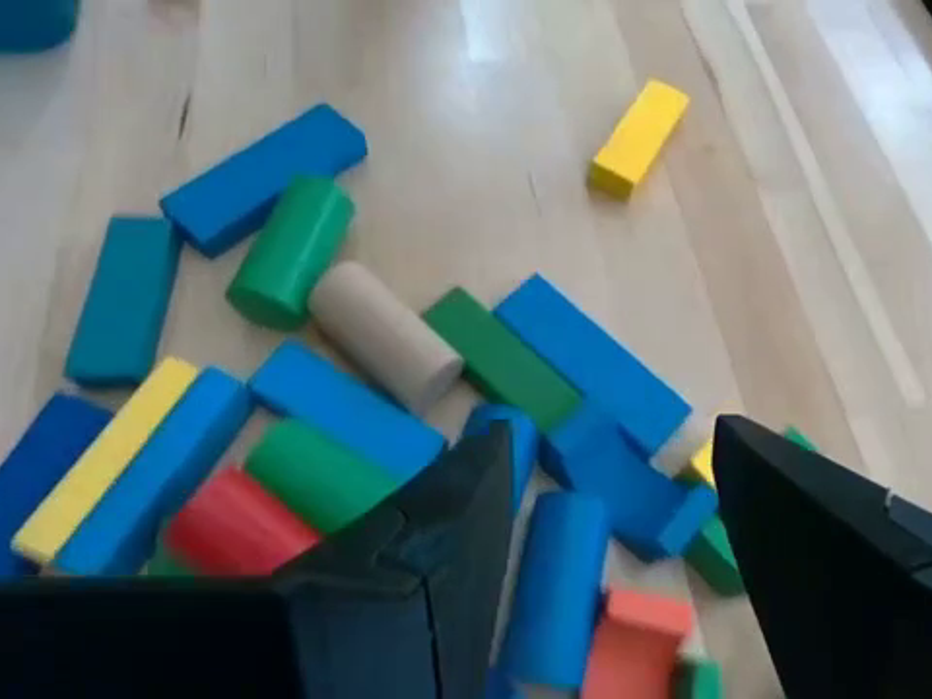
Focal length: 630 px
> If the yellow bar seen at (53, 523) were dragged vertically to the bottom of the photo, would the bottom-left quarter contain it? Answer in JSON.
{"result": "yes"}
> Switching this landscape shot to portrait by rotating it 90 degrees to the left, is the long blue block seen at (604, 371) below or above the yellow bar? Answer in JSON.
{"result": "above"}
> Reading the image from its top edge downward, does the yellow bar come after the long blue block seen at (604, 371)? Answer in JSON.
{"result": "yes"}
